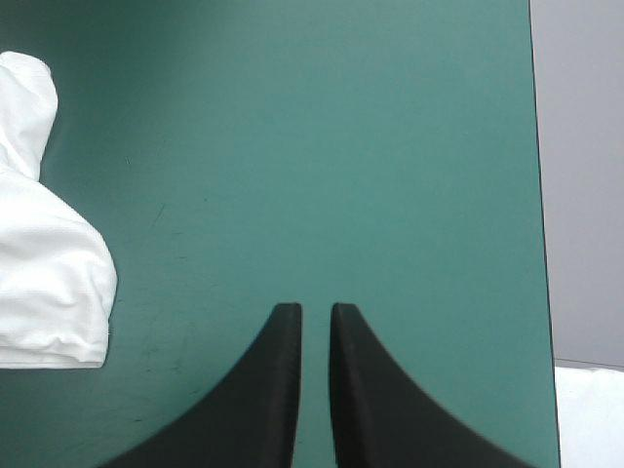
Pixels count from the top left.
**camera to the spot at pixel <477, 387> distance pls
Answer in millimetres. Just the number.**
417

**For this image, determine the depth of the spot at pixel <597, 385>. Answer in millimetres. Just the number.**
496

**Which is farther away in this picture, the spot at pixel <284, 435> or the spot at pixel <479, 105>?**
spot at pixel <479, 105>

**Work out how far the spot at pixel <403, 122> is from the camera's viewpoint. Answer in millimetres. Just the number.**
496

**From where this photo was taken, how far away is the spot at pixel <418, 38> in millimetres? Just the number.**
538

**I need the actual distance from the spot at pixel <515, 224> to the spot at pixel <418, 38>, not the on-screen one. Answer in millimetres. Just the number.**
228

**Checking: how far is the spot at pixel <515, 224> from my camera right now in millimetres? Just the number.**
483

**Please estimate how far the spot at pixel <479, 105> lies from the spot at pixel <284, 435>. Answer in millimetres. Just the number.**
510

